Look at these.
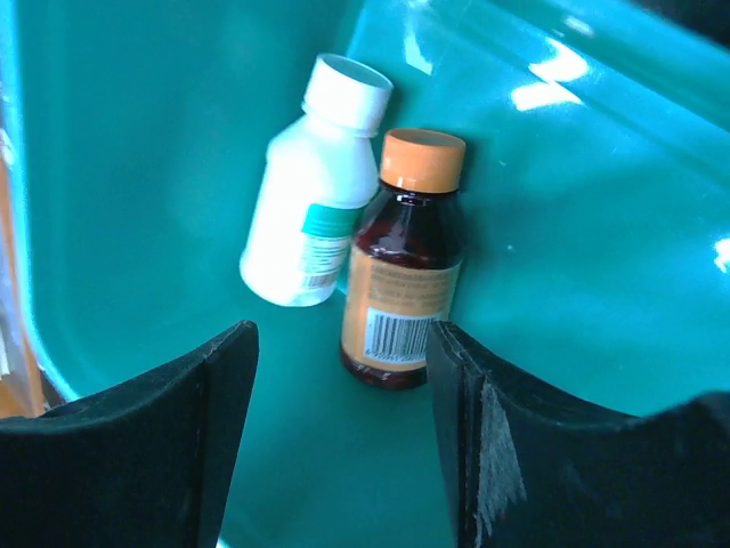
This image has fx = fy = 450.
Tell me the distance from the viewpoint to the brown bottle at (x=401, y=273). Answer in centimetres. About 16.2 cm.
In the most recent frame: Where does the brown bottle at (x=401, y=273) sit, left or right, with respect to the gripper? Right.
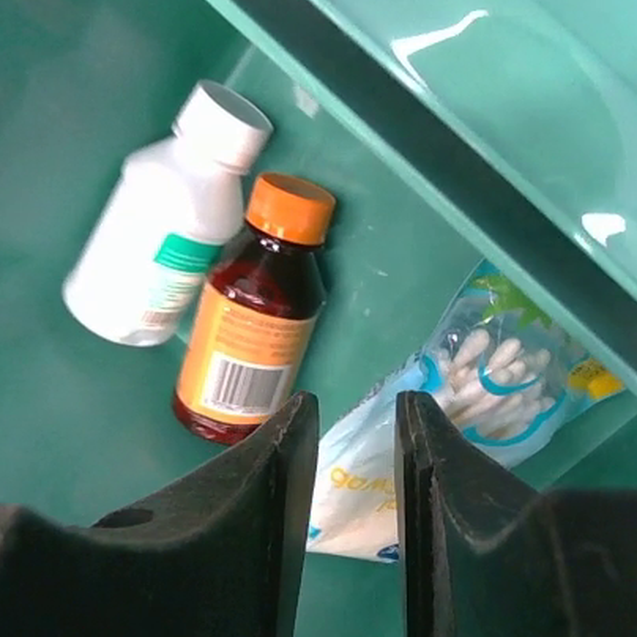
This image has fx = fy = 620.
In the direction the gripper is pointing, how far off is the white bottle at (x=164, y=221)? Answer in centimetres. About 8.5 cm.
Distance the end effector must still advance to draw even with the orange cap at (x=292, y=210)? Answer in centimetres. About 8.2 cm.
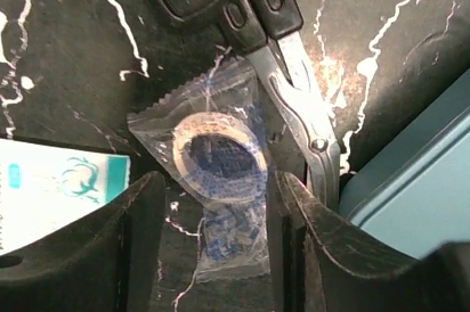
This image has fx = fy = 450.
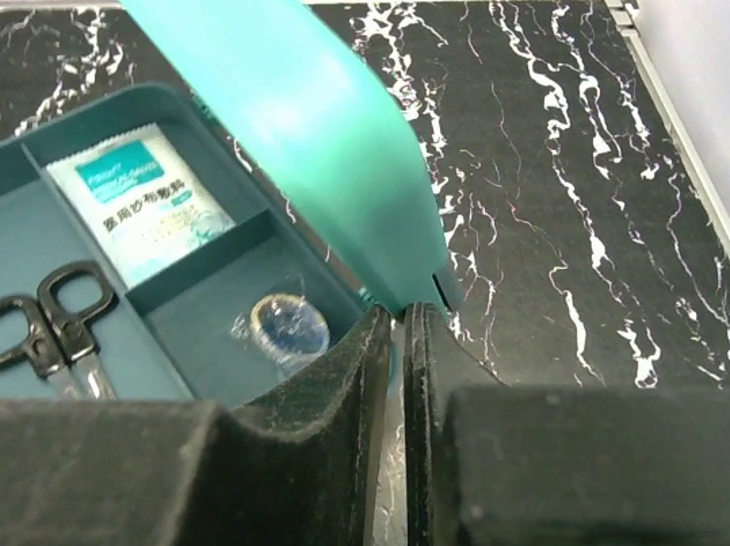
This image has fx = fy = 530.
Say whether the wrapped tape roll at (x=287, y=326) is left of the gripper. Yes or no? Yes.
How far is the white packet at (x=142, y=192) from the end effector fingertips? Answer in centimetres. About 19.1 cm.
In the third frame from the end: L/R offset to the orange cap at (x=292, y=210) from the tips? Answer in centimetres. Left: 2.3 cm.
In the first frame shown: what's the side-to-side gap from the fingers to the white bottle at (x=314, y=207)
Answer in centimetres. Left: 1.1 cm.
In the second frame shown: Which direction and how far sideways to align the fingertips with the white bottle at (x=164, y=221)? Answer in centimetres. Left: 6.8 cm.
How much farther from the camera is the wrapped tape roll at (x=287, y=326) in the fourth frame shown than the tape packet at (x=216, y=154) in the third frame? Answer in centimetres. 8.8 cm.
